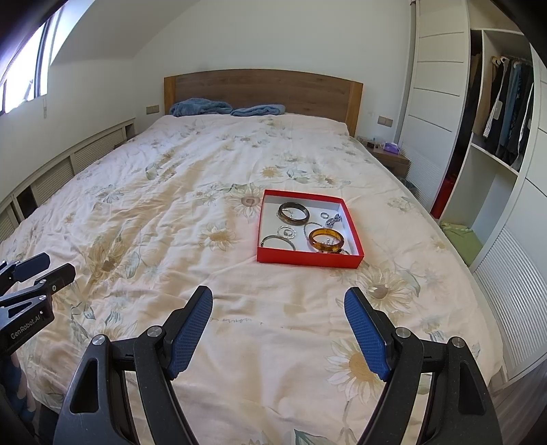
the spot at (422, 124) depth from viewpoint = 1338 millimeters
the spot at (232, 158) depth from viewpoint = 793 millimeters
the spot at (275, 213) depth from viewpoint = 511 millimeters
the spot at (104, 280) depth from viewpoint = 306 millimeters
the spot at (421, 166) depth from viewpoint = 1443 millimeters
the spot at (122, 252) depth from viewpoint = 373 millimeters
